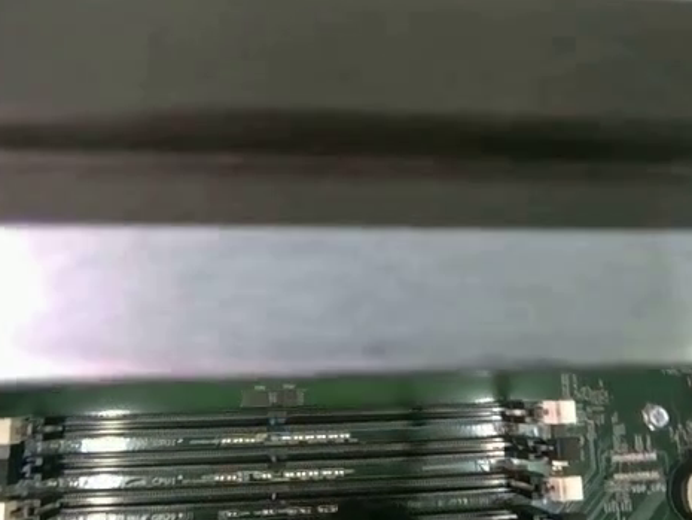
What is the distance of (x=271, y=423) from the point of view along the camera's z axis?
0.549 ft

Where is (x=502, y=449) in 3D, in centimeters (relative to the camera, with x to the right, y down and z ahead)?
(4.6, 5.6, 17.2)

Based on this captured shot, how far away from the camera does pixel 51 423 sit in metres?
0.16

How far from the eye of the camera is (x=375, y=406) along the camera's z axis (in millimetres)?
172

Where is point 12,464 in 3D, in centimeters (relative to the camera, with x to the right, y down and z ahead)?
(-8.5, 5.2, 14.4)

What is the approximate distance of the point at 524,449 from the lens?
16.9cm

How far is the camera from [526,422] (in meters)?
0.17

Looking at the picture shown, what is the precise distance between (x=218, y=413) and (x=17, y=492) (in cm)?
5.4

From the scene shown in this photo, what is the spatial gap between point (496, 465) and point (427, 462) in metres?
0.02

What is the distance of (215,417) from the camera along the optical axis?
0.544 feet

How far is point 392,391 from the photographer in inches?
6.82

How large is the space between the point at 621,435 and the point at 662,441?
0.01 m

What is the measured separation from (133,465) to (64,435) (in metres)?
0.02

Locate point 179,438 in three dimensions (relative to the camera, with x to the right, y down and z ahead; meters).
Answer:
(-0.047, 0.051, 0.163)

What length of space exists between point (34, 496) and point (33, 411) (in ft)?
0.08

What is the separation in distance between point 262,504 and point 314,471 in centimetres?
1.7

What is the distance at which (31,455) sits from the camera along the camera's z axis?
15.0cm

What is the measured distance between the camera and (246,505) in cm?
16.1
